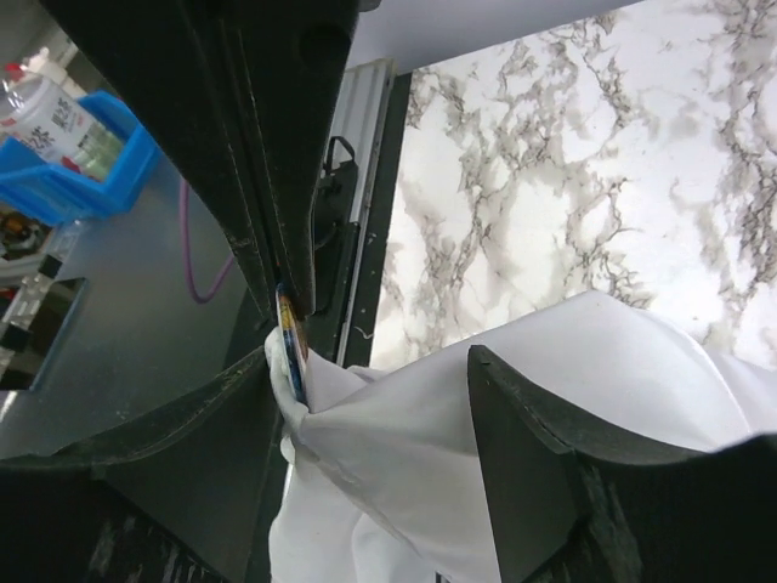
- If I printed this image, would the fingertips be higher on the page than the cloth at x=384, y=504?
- yes
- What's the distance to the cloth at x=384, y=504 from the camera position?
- approx. 13.3 cm
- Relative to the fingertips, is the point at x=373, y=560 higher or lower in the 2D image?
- lower
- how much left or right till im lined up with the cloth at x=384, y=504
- right 0.4 cm
